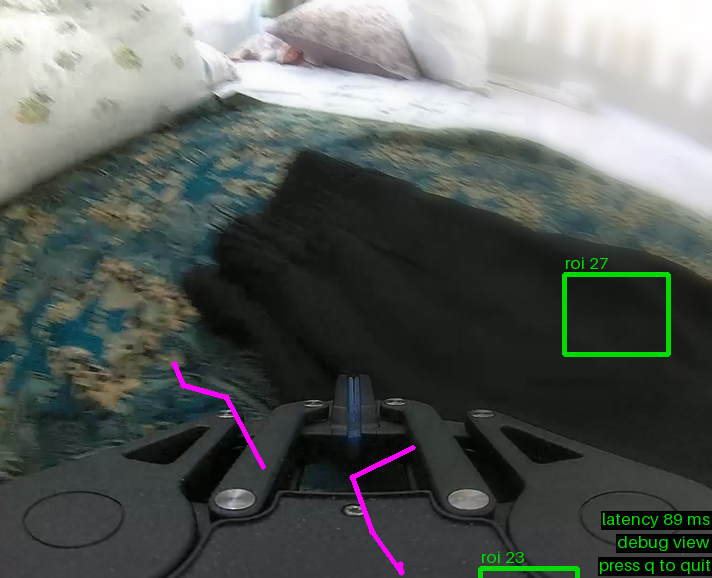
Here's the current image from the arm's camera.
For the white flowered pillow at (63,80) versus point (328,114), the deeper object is point (328,114).
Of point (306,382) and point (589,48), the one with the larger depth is point (589,48).
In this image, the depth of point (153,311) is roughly 22.7 centimeters.
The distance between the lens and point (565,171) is 46.1 centimeters.
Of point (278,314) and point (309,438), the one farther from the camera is point (278,314).
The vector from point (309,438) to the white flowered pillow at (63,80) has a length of 48.5 centimeters.
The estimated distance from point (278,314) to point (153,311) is 8.4 centimeters.
